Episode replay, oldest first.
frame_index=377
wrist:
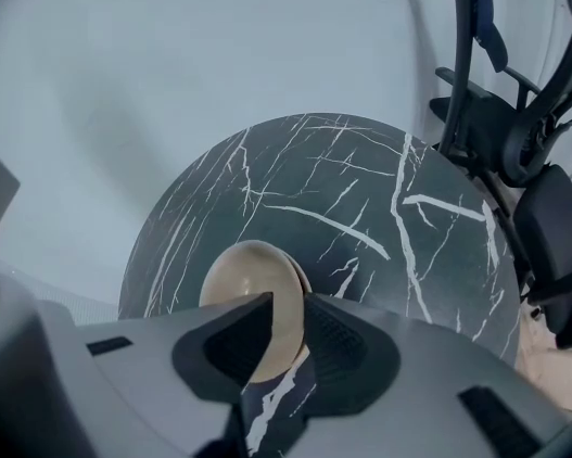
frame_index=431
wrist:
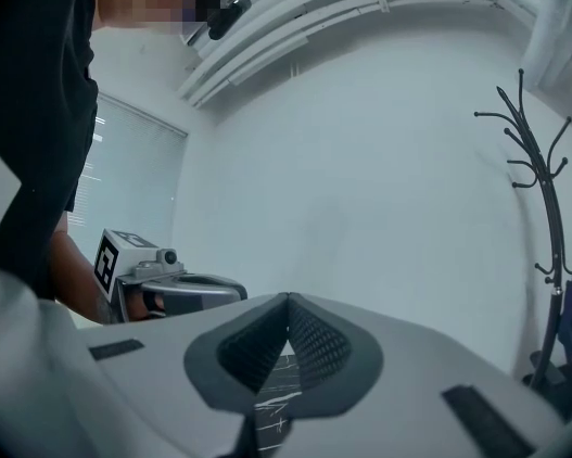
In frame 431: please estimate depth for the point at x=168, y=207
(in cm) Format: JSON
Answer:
{"estimate_cm": 130.1}
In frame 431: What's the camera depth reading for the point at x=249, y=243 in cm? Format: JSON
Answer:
{"estimate_cm": 110.2}
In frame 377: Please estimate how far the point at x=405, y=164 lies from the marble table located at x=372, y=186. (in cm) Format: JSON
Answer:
{"estimate_cm": 5.8}
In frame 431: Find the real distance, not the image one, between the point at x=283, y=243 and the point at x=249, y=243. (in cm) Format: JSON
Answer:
{"estimate_cm": 27.6}
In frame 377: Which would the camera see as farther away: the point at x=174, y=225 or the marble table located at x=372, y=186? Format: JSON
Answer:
{"estimate": "point at x=174, y=225"}
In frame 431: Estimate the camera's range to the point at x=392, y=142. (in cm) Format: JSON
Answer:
{"estimate_cm": 66.0}
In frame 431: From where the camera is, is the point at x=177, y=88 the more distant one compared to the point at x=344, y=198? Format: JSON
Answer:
{"estimate": true}
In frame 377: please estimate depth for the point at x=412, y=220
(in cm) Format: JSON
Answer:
{"estimate_cm": 15.1}
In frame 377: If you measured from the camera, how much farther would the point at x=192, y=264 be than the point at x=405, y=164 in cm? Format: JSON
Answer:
{"estimate_cm": 8.8}
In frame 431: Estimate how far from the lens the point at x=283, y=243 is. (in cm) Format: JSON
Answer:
{"estimate_cm": 96.2}
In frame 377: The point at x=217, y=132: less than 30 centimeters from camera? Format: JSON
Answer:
{"estimate": false}
